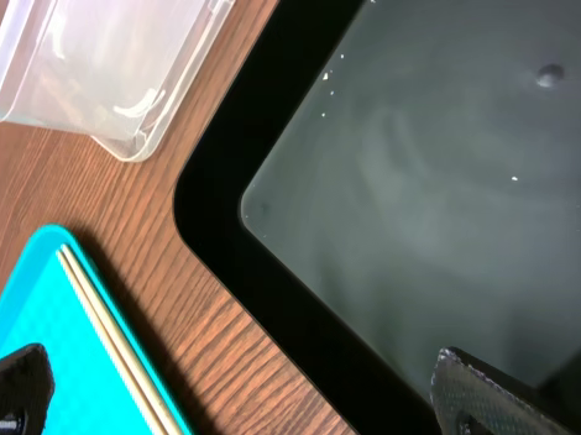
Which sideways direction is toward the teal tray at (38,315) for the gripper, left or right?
left

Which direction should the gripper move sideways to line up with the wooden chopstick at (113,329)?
left

